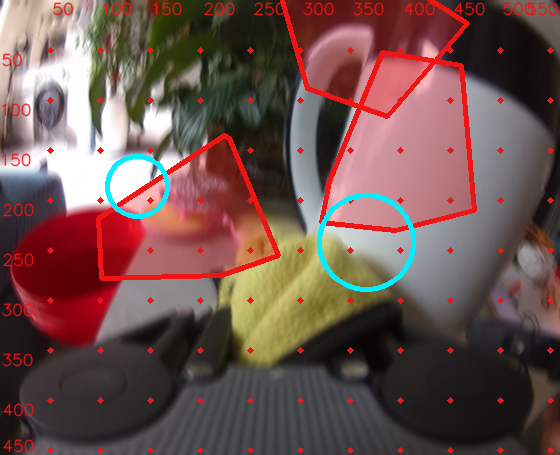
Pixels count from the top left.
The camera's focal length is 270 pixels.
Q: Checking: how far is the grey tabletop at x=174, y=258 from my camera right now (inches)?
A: Approx. 13 inches
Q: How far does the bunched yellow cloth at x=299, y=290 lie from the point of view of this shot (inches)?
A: Approx. 3 inches
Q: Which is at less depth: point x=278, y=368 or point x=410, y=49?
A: Point x=278, y=368
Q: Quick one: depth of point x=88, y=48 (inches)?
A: Approx. 54 inches
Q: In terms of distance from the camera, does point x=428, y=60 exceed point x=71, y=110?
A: No
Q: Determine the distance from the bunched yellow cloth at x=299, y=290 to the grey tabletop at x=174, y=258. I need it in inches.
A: Approx. 11 inches
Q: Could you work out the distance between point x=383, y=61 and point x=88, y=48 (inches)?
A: Approx. 99 inches
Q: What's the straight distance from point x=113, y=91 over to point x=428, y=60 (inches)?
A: Approx. 99 inches
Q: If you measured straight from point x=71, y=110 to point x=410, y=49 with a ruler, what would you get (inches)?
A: Approx. 120 inches
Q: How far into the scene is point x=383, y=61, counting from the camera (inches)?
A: Approx. 4 inches
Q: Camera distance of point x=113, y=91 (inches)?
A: Approx. 69 inches
